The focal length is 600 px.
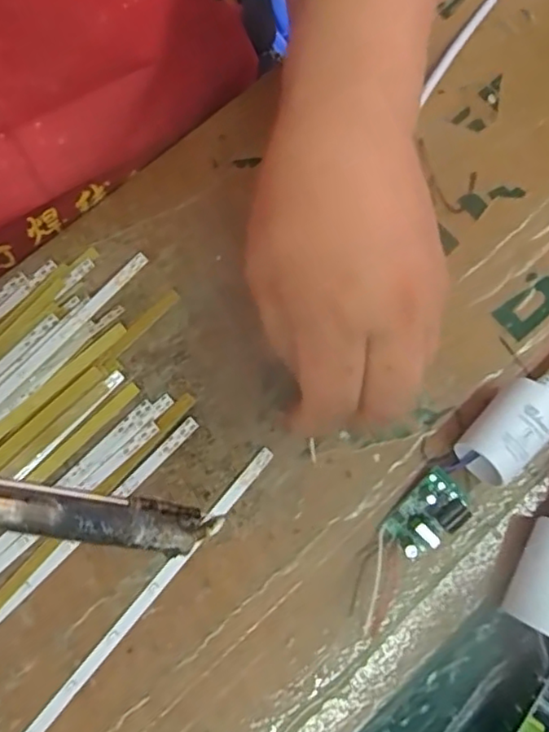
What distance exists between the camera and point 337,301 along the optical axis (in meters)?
0.21

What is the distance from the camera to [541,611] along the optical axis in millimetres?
258

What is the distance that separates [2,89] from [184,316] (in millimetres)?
129

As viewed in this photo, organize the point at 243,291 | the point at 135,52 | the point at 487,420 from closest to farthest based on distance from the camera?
the point at 135,52, the point at 487,420, the point at 243,291

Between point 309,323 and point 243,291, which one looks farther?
point 243,291

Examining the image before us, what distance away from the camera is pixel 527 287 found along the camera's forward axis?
307mm

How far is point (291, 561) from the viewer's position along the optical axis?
0.915 ft

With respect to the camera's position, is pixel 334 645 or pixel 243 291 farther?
pixel 243 291

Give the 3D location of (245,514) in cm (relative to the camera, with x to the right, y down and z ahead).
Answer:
(-1.4, 6.6, 28.1)

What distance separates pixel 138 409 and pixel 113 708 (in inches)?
4.88

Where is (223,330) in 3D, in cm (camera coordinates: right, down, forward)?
(-2.5, -1.8, 29.6)

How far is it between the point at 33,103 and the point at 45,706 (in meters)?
0.25

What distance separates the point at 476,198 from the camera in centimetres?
31.8

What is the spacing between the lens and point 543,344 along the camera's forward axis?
30.3 centimetres

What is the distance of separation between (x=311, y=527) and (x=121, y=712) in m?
0.11

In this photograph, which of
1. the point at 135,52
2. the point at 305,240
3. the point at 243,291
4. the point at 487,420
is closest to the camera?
the point at 305,240

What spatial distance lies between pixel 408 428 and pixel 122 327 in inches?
5.72

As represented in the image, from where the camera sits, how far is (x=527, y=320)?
0.30 metres

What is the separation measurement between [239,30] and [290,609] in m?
0.30

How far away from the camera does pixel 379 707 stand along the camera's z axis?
0.27 m

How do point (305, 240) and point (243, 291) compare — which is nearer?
point (305, 240)

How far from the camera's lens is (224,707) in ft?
0.87

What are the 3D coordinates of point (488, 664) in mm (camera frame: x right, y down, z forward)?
(90, 126, 280)
